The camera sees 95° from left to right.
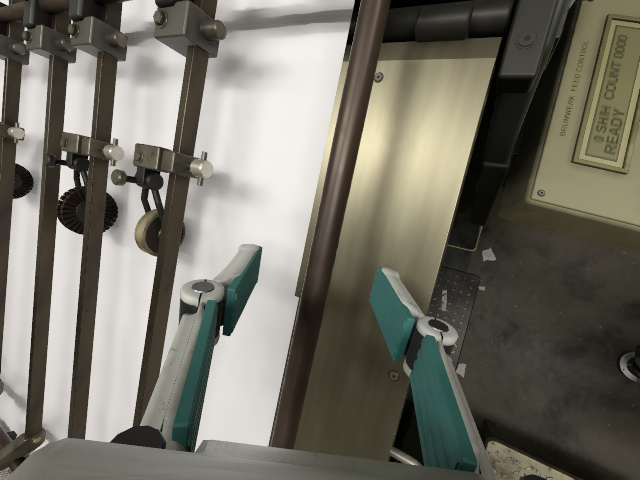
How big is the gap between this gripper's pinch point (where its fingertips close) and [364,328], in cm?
8.2

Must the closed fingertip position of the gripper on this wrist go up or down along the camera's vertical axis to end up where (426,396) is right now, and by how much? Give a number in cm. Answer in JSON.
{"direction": "down", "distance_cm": 2.8}

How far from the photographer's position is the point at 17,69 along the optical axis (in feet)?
1.339

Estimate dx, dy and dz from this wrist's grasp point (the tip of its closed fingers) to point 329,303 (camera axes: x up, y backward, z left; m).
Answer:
(-0.026, -0.073, -0.009)

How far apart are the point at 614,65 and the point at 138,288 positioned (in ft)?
1.927

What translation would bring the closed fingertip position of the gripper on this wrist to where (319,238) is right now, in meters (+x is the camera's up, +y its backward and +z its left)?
(0.028, -0.005, -0.001)

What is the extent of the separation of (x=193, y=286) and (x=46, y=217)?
38.4 centimetres

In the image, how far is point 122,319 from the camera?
0.377 m

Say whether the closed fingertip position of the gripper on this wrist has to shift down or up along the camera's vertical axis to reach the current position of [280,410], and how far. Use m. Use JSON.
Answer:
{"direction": "down", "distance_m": 0.085}

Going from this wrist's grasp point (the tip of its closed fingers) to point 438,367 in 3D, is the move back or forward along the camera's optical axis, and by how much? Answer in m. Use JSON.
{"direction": "back", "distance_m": 0.068}

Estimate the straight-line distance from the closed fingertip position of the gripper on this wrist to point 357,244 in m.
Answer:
0.072

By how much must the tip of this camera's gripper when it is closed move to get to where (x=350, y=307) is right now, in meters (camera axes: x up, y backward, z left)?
(-0.027, -0.065, -0.026)

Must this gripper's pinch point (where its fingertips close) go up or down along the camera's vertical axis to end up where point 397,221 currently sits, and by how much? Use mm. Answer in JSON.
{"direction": "up", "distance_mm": 40}

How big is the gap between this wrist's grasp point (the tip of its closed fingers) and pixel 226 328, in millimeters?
58

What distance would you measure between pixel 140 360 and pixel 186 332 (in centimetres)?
33.3

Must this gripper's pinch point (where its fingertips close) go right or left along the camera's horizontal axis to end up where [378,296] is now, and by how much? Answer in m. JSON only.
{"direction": "right", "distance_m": 0.036}

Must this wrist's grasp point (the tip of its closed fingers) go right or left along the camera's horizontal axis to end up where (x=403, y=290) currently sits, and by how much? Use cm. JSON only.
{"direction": "right", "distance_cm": 4.6}

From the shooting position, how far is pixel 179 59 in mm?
318

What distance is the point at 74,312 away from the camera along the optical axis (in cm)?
43.2

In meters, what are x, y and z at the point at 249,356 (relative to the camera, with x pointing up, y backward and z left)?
(-0.112, -0.283, 0.068)
